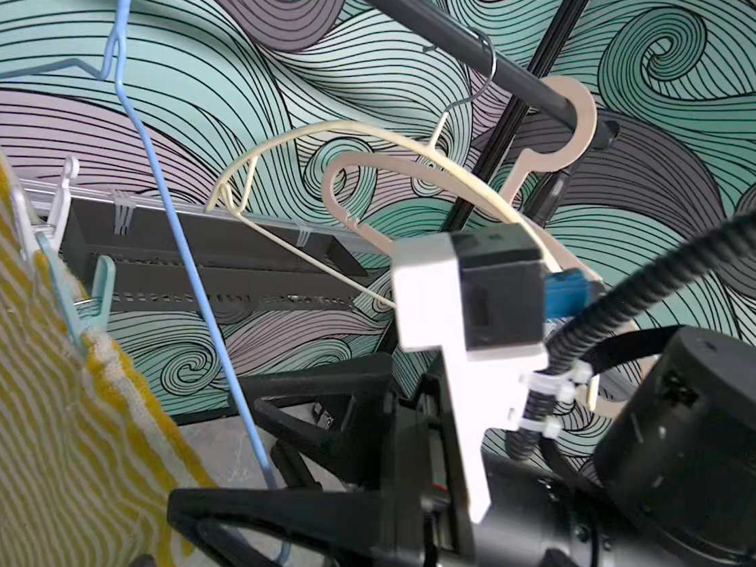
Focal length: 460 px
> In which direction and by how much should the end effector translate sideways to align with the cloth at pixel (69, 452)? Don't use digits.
one hundred thirty-two millimetres left
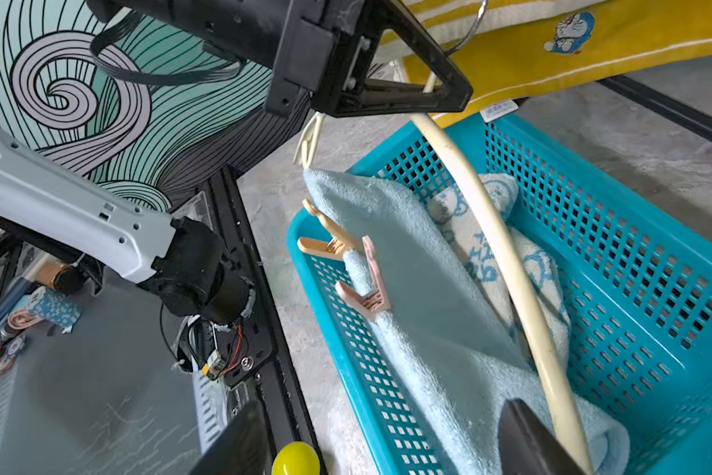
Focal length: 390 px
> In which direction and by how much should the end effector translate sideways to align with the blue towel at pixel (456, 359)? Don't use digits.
fifty-eight millimetres right
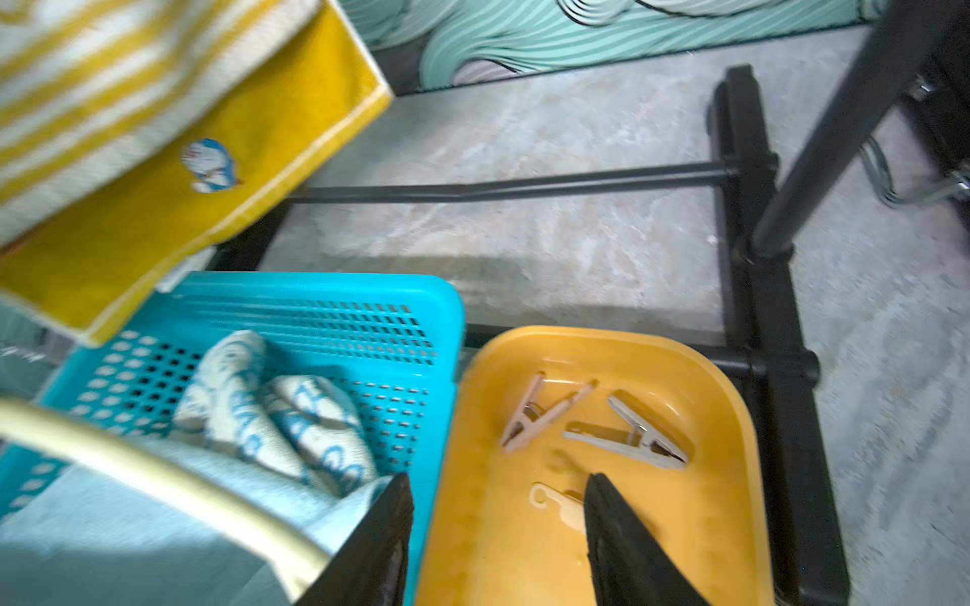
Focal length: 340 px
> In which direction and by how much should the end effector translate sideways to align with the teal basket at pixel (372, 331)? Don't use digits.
one hundred millimetres left
